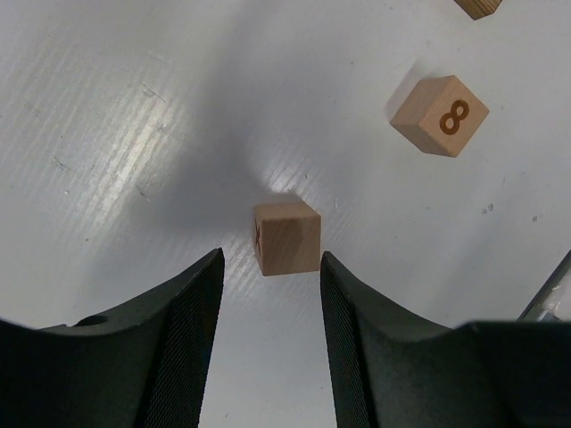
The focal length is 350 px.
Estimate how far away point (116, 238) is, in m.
0.182
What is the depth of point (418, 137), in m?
0.187
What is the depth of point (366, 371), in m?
0.063
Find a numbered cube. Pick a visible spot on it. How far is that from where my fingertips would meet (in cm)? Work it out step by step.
Where the fingertips would meet: pixel (270, 257), depth ≈ 14.9 cm
Numbered cube: pixel (441, 115), depth ≈ 17.1 cm
Forward = object depth - fingertip depth = 17.1 - 14.9 = 2.2 cm
Right of the fingertips ≈ 8.3 cm
Down from the fingertips ≈ -6.7 cm
Total distance = sqrt(forward^2 + right^2 + down^2) = sqrt(2.2^2 + 8.3^2 + (-6.7)^2) = 10.9 cm
